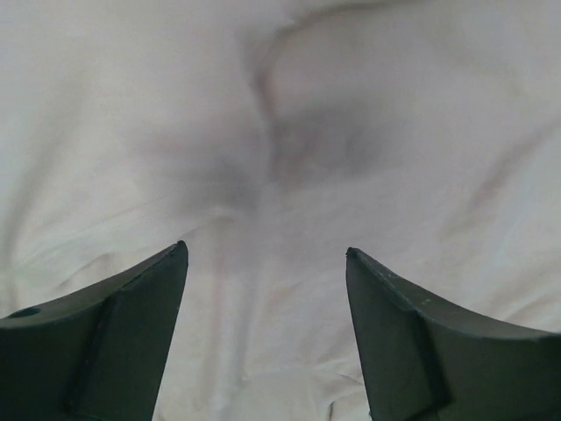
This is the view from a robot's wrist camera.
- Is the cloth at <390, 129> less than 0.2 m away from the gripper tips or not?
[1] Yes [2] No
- 1
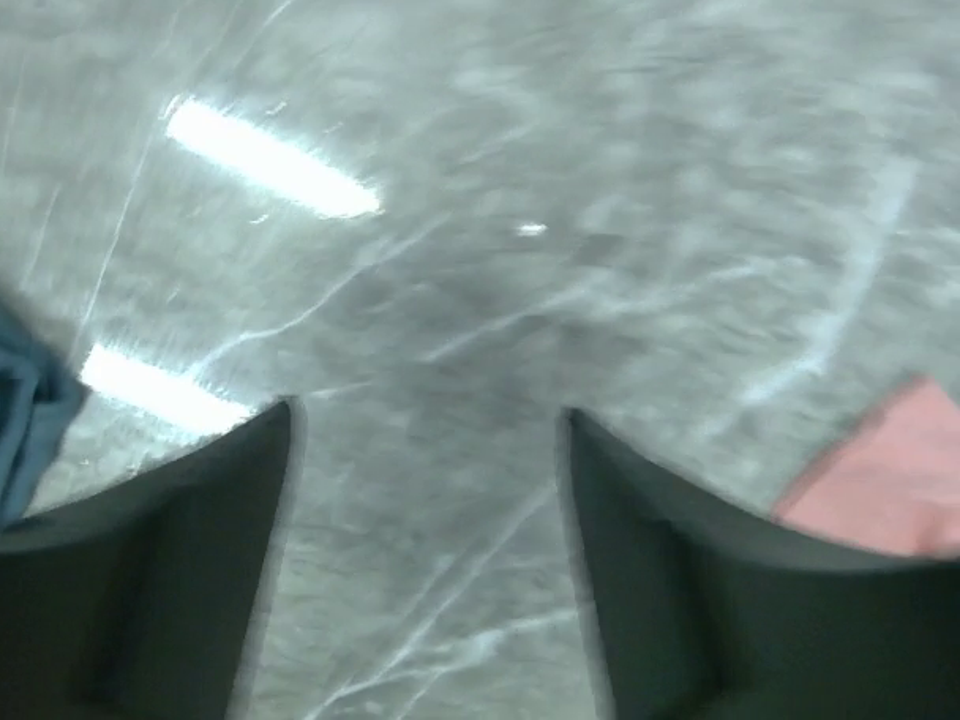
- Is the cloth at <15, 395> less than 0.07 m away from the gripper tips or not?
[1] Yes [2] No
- 2
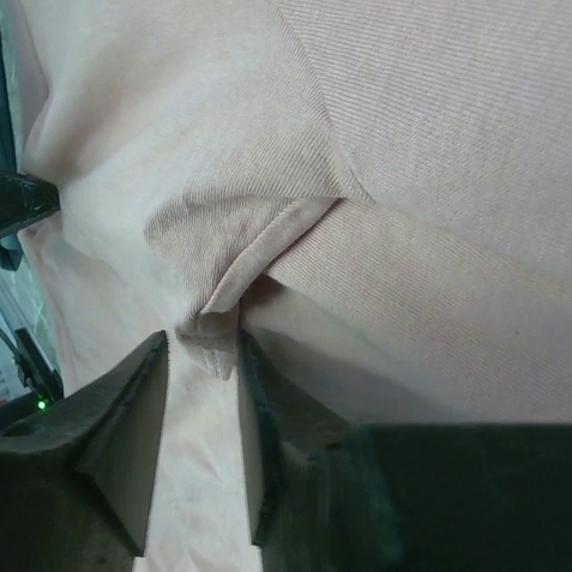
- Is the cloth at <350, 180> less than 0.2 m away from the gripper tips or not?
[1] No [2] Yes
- 2
